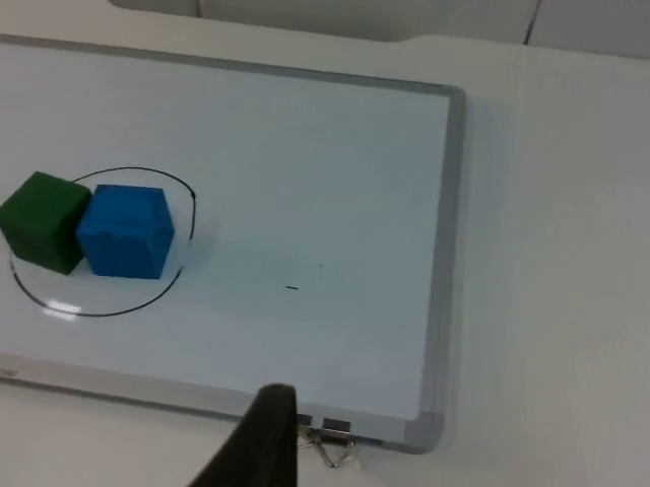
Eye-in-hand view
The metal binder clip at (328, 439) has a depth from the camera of 393 millimeters.
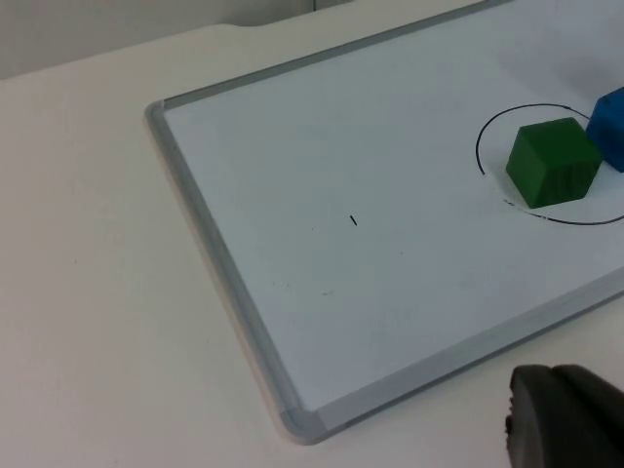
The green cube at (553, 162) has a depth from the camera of 480 millimeters.
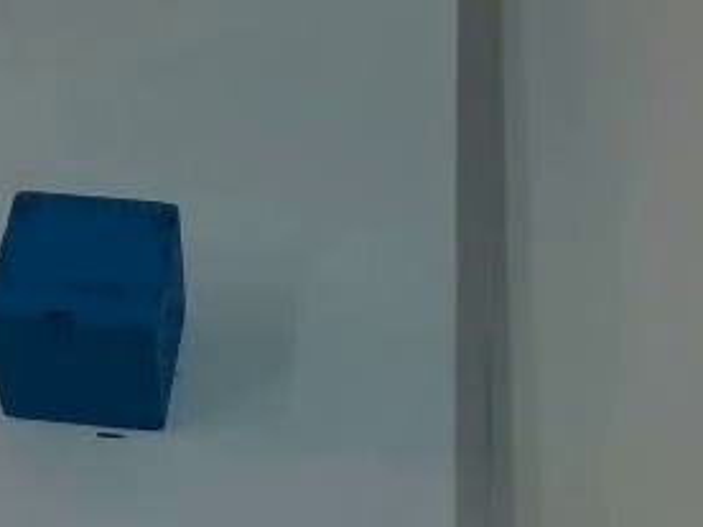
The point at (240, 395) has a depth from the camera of 468 millimeters.
